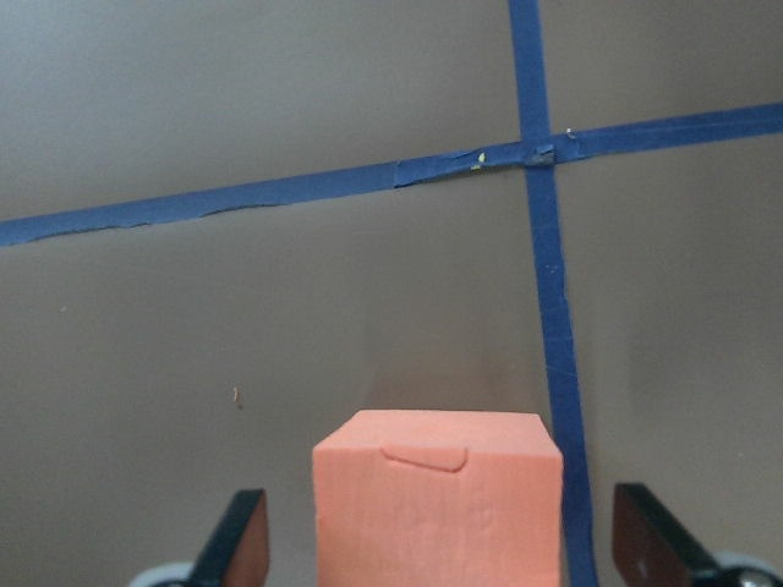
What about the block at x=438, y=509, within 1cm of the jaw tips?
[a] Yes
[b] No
b

